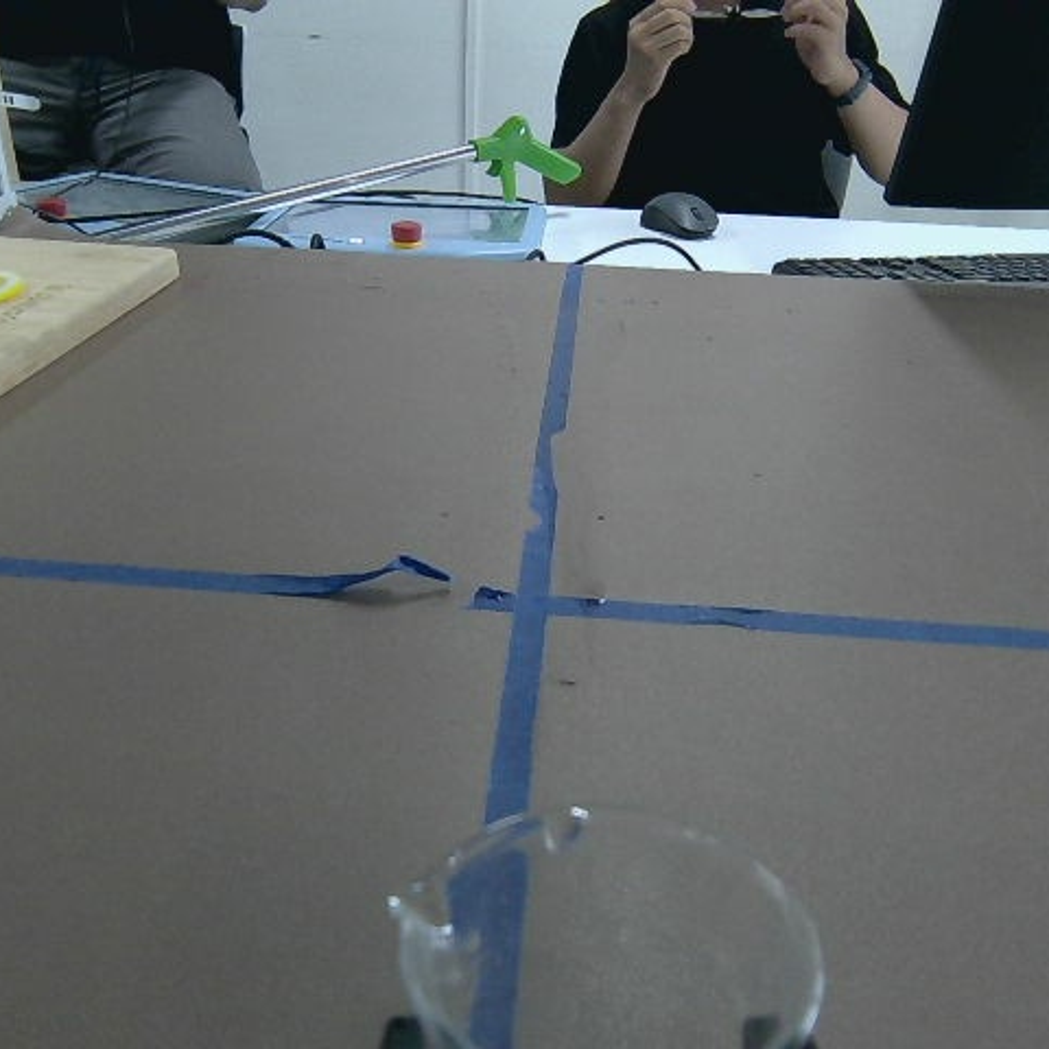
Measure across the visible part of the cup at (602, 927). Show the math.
Physical size ≈ 8.4 cm
Endpoints: (401, 927), (814, 927)
Apparent size = 814 - 401 = 413 px
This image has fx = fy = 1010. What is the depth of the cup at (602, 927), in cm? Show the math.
Distance = focal length * physical size / apparent size = 1010 * 8.4 / 413 = 20.5 cm
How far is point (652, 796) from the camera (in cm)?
23.9
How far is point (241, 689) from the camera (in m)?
0.269
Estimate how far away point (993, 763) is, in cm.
25.4
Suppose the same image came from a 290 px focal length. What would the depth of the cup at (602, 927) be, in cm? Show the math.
Distance = focal length * physical size / apparent size = 290 * 8.4 / 413 = 5.9 cm
